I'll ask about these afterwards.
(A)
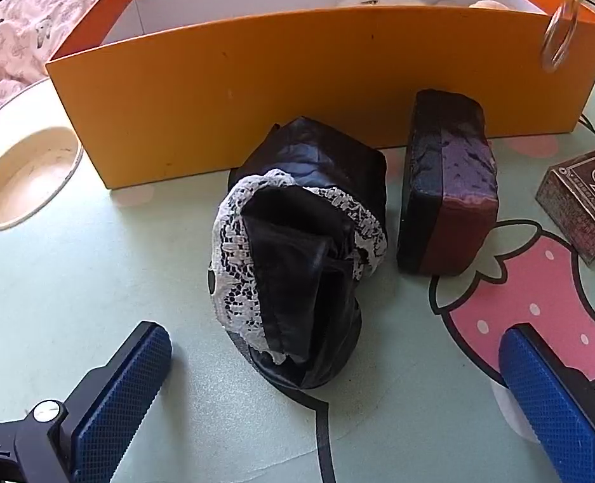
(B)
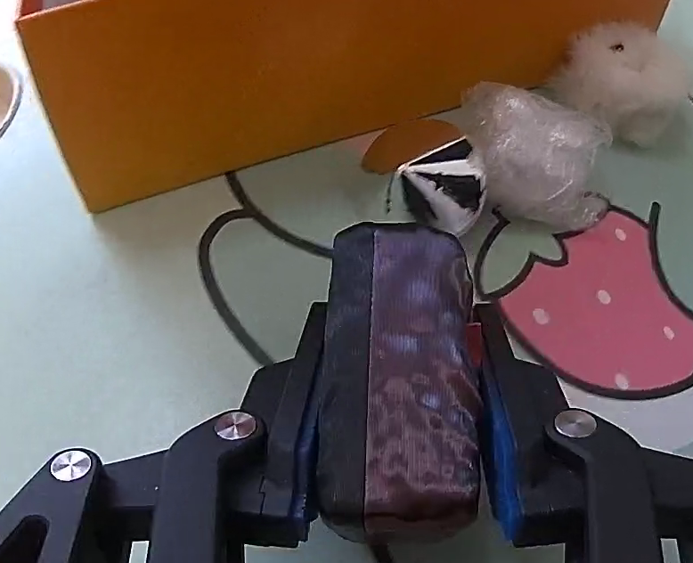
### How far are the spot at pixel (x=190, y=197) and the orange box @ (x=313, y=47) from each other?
5.6 centimetres.

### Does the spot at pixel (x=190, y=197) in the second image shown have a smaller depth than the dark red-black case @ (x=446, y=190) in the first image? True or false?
False.

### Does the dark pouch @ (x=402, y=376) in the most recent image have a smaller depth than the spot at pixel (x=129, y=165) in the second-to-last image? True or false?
True.

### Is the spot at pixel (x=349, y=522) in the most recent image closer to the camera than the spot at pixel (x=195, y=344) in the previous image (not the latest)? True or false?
True.

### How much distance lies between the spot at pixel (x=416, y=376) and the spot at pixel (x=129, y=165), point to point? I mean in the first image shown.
13.0 centimetres.

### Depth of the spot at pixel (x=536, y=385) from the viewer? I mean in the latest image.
9.0 centimetres.

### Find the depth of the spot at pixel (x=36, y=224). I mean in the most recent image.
14.3 centimetres.

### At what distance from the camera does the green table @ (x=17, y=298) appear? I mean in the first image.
12.3 centimetres.

